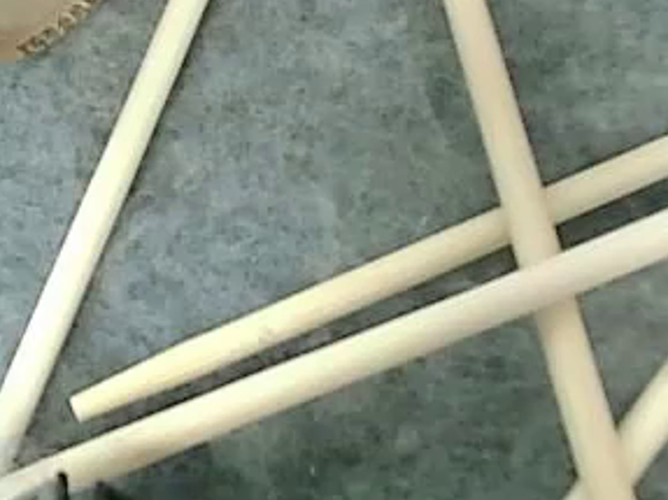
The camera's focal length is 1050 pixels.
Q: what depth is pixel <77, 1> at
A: ~146 mm
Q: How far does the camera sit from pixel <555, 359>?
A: ~141 mm
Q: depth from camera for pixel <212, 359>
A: ~141 mm
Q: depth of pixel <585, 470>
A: ~138 mm
